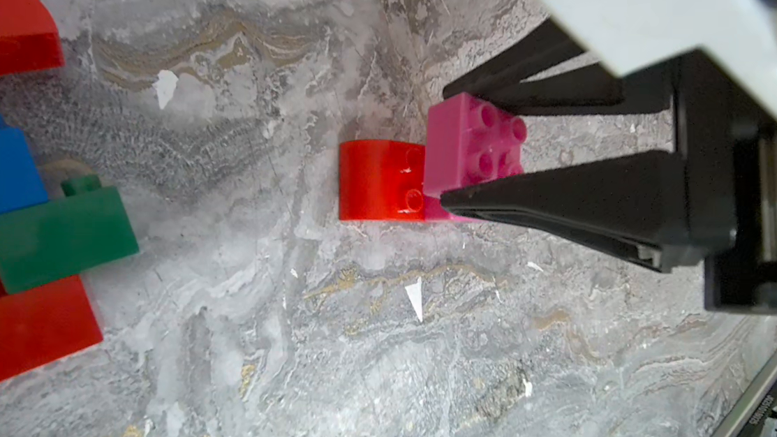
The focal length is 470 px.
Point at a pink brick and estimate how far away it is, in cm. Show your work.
Pixel: (476, 136)
Endpoints: (427, 143), (520, 149)
Size in the image = √((520 - 427)² + (149 - 143)²) = 93 px
Physical size ≈ 3.5 cm
Distance = focal length · physical size / size in the image = 470 · 3.5 / 93 = 17.7 cm
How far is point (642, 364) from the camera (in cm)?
32.7
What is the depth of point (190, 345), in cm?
17.1
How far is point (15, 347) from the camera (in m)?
0.120
